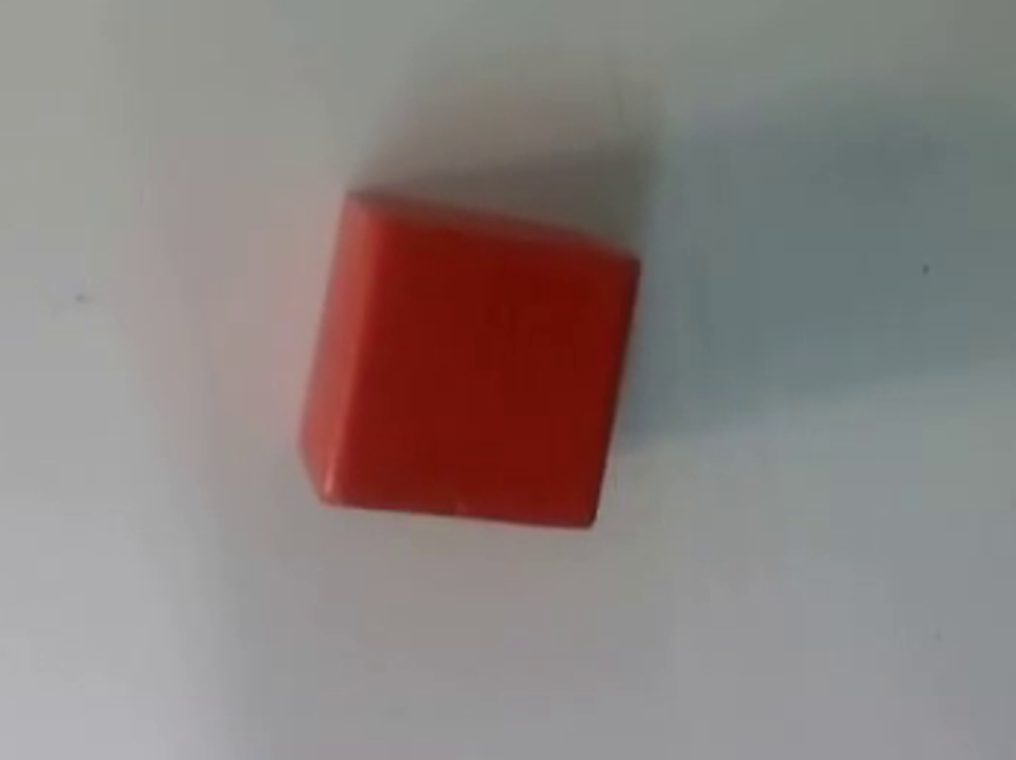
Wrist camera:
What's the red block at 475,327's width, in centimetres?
3 centimetres
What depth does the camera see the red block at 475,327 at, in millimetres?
I'd estimate 186 millimetres.
